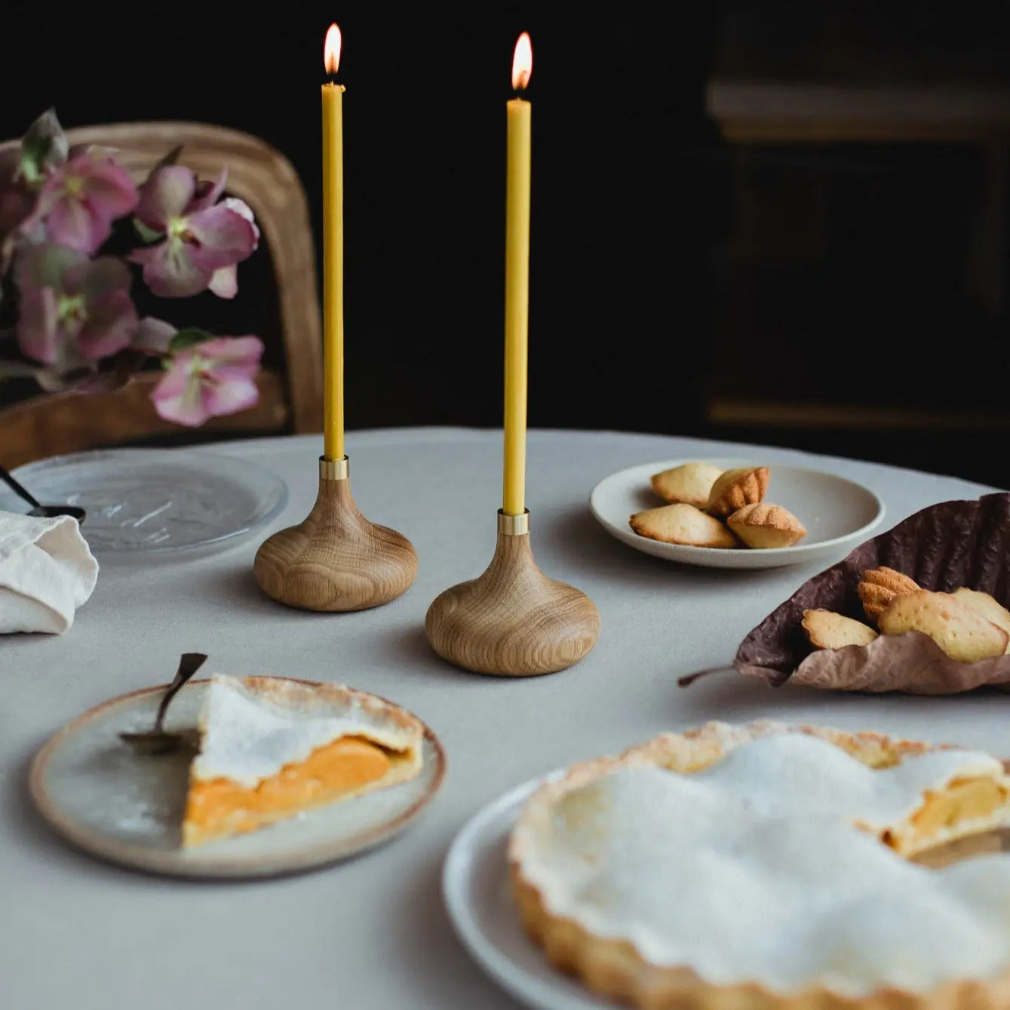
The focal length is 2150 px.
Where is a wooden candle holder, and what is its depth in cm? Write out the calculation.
Position in the image: (513, 615)
Edge pixels: (426, 617), (598, 613)
Size in the image = sqrt((598 - 426)^2 + (617 - 613)^2) = 172 px
Real size: about 9.3 cm
Depth = focal length * real size / size in the image = 2150 * 9.3 / 172 = 116.2 cm
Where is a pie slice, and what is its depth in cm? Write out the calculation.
Position in the image: (290, 751)
Edge pixels: (191, 776), (419, 721)
Size in the image = sqrt((419 - 191)^2 + (776 - 721)^2) = 235 px
Real size: about 10.9 cm
Depth = focal length * real size / size in the image = 2150 * 10.9 / 235 = 99.7 cm
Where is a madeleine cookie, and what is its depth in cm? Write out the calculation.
Position in the image: (682, 526)
Edge pixels: (630, 518), (735, 538)
Size in the image = sqrt((735 - 630)^2 + (538 - 518)^2) = 107 px
Real size: about 6.5 cm
Depth = focal length * real size / size in the image = 2150 * 6.5 / 107 = 130.6 cm
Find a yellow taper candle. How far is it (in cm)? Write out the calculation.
Position in the image: (518, 279)
Edge pixels: (514, 513), (522, 36)
Size in the image = sqrt((522 - 514)^2 + (513 - 36)^2) = 477 px
Real size: about 24.5 cm
Depth = focal length * real size / size in the image = 2150 * 24.5 / 477 = 110.4 cm
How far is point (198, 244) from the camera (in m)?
1.126
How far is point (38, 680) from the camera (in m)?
1.161
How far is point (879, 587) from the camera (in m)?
1.193
